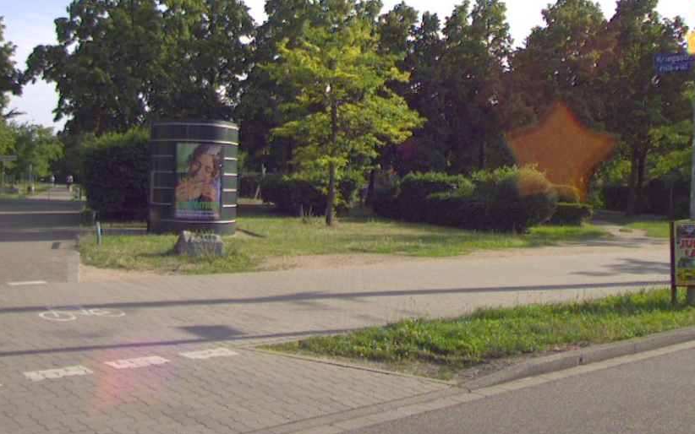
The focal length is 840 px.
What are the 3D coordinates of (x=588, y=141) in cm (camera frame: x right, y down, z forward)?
(1275, -388, 4577)

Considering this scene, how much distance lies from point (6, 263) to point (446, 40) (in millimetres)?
35902

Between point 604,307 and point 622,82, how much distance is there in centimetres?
4033

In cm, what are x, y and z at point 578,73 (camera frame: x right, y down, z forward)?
(1315, -788, 4888)

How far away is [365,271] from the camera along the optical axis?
13268 millimetres

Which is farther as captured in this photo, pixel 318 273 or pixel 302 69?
pixel 302 69

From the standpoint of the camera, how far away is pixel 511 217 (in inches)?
1131

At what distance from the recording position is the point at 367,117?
27.5 meters

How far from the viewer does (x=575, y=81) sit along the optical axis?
52.4 m

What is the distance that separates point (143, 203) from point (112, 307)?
16.5m

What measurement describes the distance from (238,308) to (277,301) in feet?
2.47

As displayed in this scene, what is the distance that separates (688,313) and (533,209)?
58.2ft

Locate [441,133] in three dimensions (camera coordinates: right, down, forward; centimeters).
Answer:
(487, -419, 4430)

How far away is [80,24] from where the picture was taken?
39554mm

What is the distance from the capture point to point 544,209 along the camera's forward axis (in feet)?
92.6

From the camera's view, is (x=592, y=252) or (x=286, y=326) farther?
(x=592, y=252)

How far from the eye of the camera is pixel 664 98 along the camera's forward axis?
46.1 m

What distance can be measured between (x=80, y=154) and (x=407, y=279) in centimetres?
1472

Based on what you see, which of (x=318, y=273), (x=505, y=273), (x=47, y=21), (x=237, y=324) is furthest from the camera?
(x=47, y=21)

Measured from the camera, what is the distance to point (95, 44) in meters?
40.0

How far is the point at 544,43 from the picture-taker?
4697 cm

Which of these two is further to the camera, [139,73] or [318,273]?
[139,73]

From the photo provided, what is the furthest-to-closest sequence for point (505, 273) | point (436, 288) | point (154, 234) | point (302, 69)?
point (302, 69) → point (154, 234) → point (505, 273) → point (436, 288)
